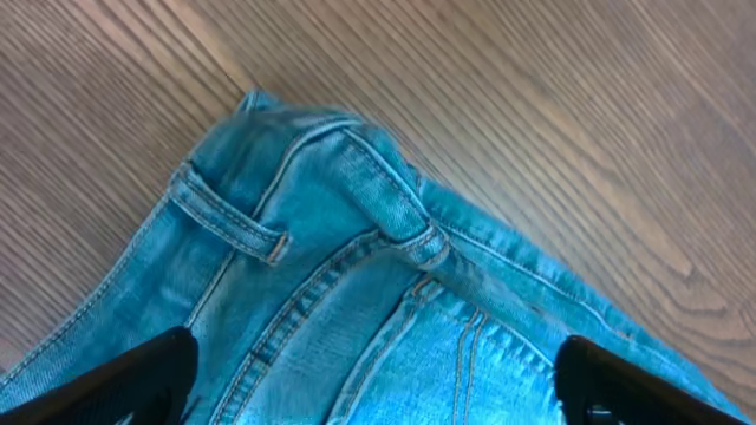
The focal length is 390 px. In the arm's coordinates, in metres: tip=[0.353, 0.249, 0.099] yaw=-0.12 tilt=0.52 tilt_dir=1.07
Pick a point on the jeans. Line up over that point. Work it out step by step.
Jeans: at (376, 311)
Spot straight below the gripper: (335, 283)
Gap right in the image ≈ 0.021 m
Gap up in the image ≈ -0.016 m
Image right, in the arm's axes = (cos(yaw), sin(yaw)) = (cos(-0.12), sin(-0.12)) = (0.993, -0.120)
Image up, in the arm's axes = (-sin(yaw), cos(yaw)) = (0.120, 0.993)
Move = gap right · image right + gap up · image up = 0.021 · (0.993, -0.120) + (-0.016) · (0.120, 0.993) = (0.019, -0.018) m
Goal = tip + move = (0.353, 0.249) + (0.019, -0.018) = (0.372, 0.231) m
Length of the move = √(0.019² + (-0.018)²) = 0.026 m
Already lined up (within 0.02 m)? 0.026 ≥ 0.02, so no
